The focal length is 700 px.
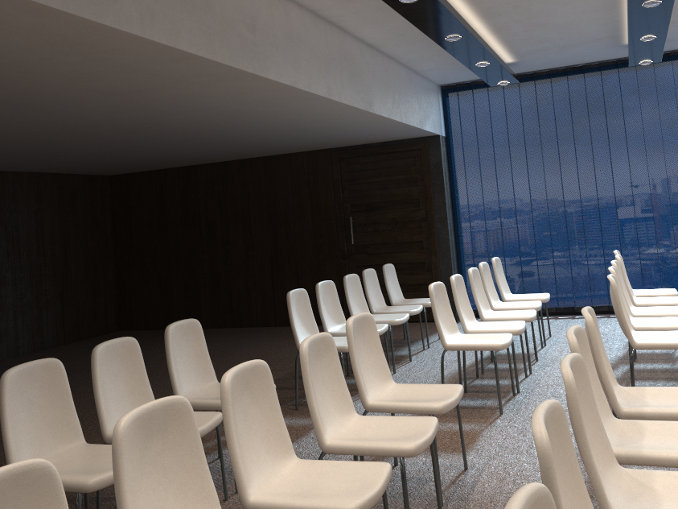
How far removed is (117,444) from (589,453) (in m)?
1.41

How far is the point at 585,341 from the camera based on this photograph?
3104mm

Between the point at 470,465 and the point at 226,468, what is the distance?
57.6 inches

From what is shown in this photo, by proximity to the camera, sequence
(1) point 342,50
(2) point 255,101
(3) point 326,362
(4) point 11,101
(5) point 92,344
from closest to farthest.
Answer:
(3) point 326,362, (4) point 11,101, (2) point 255,101, (1) point 342,50, (5) point 92,344

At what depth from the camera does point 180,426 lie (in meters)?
2.44

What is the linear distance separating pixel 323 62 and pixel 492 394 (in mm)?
2980

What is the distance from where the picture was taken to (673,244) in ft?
27.8

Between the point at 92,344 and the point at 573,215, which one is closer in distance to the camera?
the point at 573,215

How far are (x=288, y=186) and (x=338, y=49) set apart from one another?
13.7ft

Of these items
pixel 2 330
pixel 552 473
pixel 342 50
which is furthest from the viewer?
pixel 2 330

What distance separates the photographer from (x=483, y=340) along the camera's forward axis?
5.38 m

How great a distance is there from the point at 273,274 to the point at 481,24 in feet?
16.9

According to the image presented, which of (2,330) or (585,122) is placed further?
(2,330)

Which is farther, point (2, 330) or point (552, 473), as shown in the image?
point (2, 330)

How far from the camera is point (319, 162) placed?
32.5 feet

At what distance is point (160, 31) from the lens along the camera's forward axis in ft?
12.2

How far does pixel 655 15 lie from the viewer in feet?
18.6

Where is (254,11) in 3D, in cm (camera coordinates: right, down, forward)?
(-58, -167, 470)

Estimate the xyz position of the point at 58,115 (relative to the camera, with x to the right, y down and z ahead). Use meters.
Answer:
(-2.27, -1.12, 5.66)

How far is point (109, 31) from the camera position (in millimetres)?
3437

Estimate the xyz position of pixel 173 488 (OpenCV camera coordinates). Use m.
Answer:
(-0.53, 0.74, 2.38)

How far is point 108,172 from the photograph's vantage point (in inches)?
427

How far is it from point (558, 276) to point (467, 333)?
12.2 ft
